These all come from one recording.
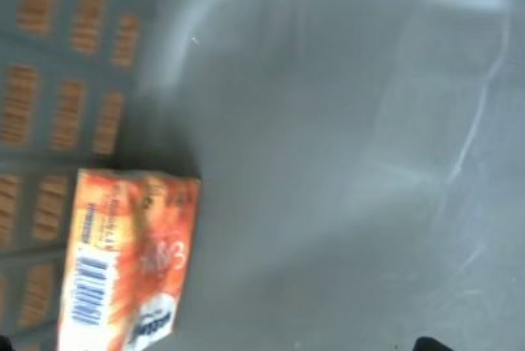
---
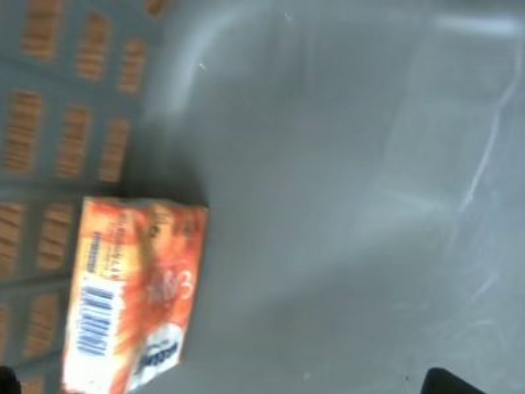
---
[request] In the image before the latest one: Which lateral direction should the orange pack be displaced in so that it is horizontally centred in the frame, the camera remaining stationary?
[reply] right
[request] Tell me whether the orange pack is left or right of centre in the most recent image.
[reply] left
